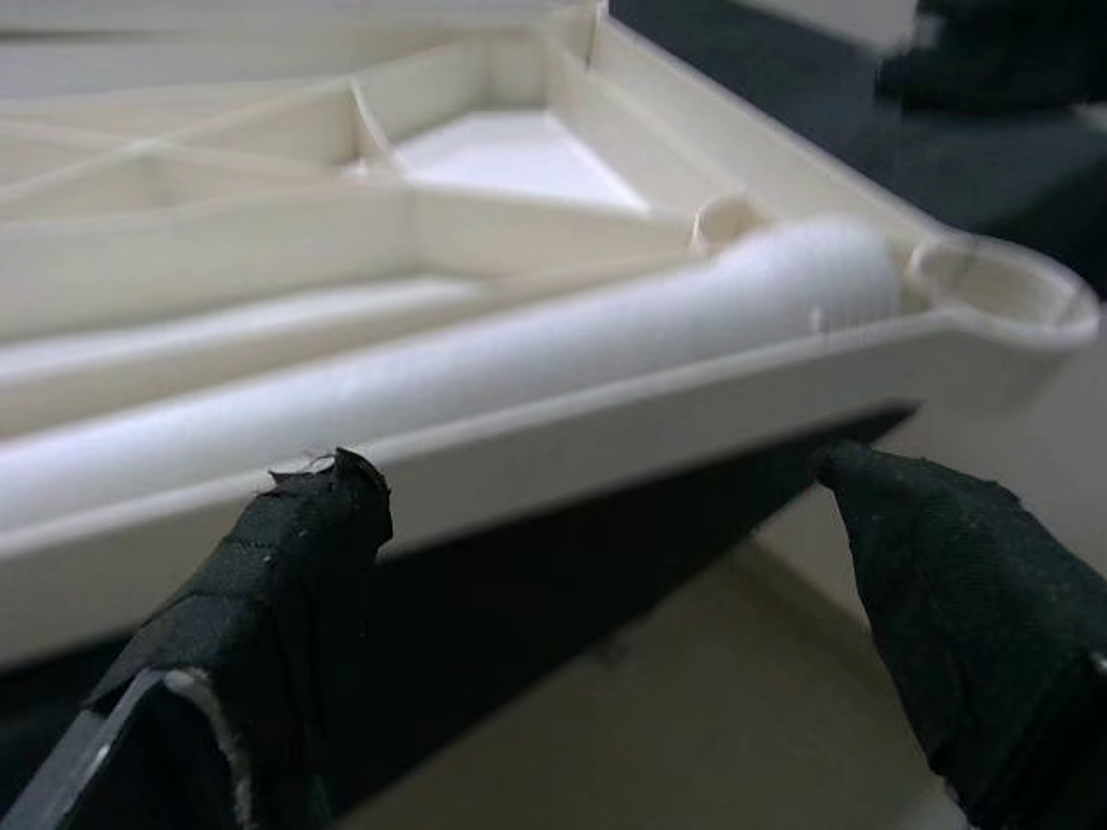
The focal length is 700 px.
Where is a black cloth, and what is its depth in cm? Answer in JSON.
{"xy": [986, 612], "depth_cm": 7.0}
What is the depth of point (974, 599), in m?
0.072
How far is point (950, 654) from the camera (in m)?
0.075
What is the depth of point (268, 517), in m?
0.078
